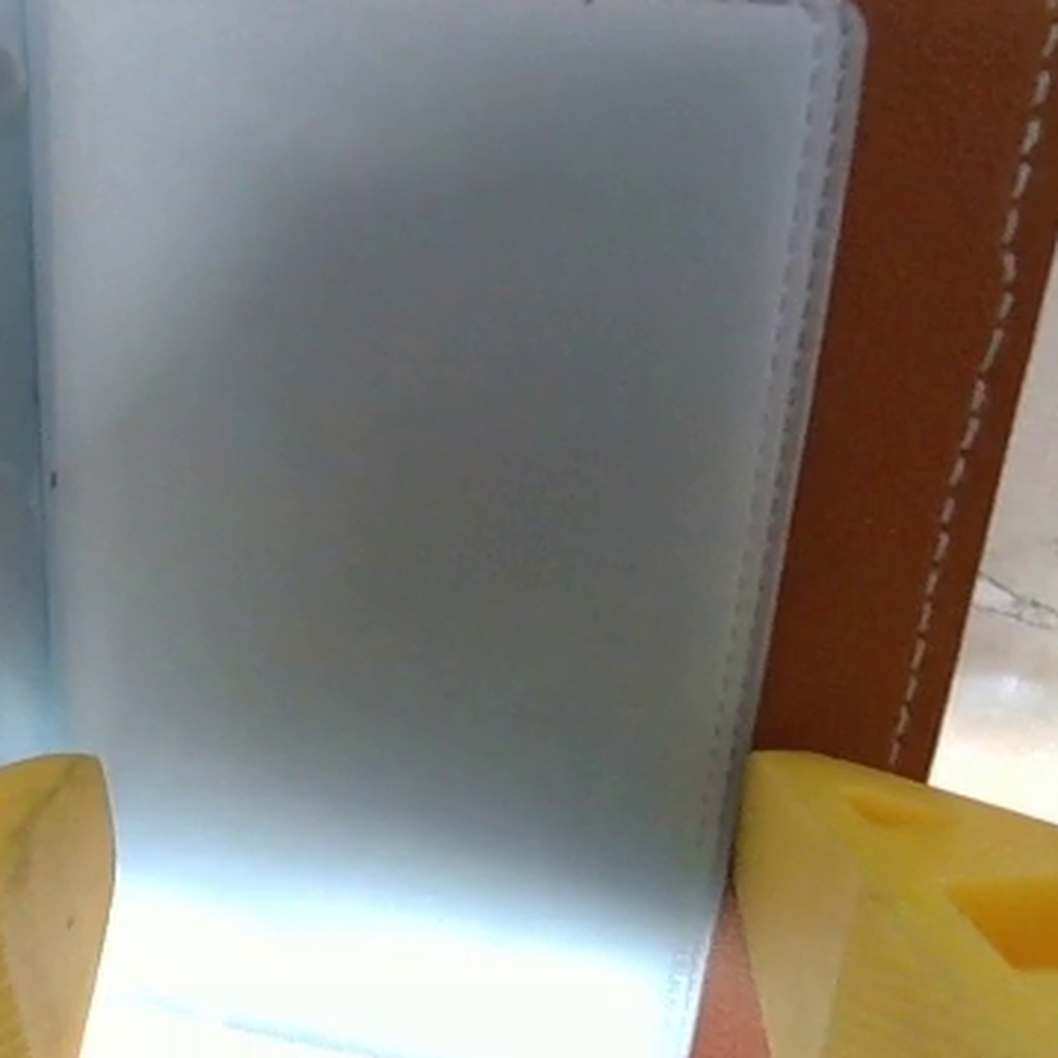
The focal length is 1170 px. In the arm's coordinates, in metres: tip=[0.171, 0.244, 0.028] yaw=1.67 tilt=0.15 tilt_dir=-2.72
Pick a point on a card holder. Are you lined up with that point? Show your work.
Card holder: at (406, 276)
Where the gripper would land: (425, 794)
Gap right in the picture ≈ -0.002 m
Gap up in the picture ≈ 0.043 m
Picture right, in the arm's axes = (cos(yaw), sin(yaw)) = (cos(1.67), sin(1.67)) = (-0.099, 0.995)
Picture up, in the arm's axes = (-sin(yaw), cos(yaw)) = (-0.995, -0.099)
Move = gap right · picture right + gap up · picture up = -0.002 · (-0.099, 0.995) + 0.043 · (-0.995, -0.099) = (-0.043, -0.006) m
Target = tip + move = (0.171, 0.244) + (-0.043, -0.006) = (0.128, 0.238) m
Length of the move = √((-0.043)² + (-0.006)²) = 0.043 m
Lined up (within 0.02 m)? 0.043 ≥ 0.02, so no
